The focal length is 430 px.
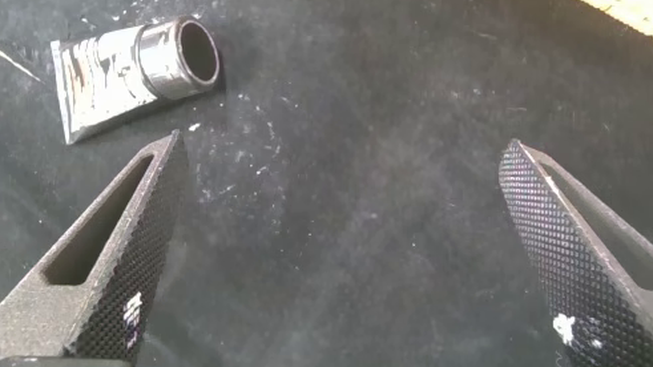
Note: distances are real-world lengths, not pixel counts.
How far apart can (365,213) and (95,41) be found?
0.210 meters

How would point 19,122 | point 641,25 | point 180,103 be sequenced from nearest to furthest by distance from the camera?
point 641,25 → point 180,103 → point 19,122

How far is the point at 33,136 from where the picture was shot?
315mm

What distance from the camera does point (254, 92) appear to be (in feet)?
0.943

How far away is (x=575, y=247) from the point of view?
0.307ft

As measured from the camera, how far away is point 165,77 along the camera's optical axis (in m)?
0.252

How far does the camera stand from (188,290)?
0.984ft

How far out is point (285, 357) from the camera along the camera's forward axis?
0.951ft

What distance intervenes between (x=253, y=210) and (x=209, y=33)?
12.5 centimetres

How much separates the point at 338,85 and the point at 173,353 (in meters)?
0.217

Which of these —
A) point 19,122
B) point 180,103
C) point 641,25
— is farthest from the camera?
point 19,122

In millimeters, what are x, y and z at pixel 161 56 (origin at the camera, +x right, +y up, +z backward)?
(-96, 74, -247)

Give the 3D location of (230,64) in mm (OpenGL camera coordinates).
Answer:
(-65, 81, -289)

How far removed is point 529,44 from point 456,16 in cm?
4.6

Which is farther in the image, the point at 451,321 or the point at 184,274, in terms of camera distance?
the point at 184,274

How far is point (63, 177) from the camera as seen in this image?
0.312 m

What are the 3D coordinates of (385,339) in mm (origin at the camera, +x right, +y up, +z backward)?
(37, -99, -278)

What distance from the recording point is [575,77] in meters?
0.254

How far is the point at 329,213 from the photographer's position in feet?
0.925

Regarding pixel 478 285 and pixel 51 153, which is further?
pixel 51 153

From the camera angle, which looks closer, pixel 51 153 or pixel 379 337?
pixel 379 337

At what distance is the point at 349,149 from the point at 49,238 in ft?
0.754

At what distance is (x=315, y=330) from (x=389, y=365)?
0.051 m
